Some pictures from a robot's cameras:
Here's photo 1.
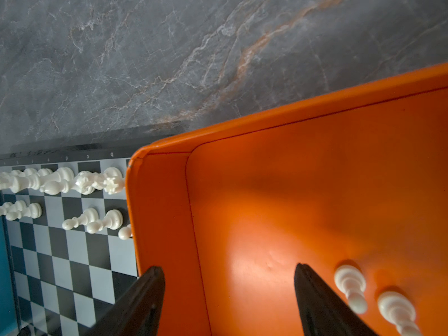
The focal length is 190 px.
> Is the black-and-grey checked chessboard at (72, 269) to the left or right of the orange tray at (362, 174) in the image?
left
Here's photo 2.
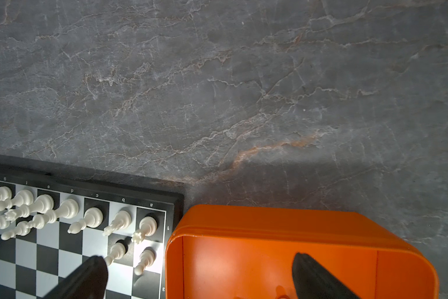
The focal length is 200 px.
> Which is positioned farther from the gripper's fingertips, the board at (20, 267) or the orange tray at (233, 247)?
board
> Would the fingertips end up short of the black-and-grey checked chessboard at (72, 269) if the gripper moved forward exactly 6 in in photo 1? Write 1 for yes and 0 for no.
0
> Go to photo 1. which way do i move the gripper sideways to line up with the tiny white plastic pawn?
right
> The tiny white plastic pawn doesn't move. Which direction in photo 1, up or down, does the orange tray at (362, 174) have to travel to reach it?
down
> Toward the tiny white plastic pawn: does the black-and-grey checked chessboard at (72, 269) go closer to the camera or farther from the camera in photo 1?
closer
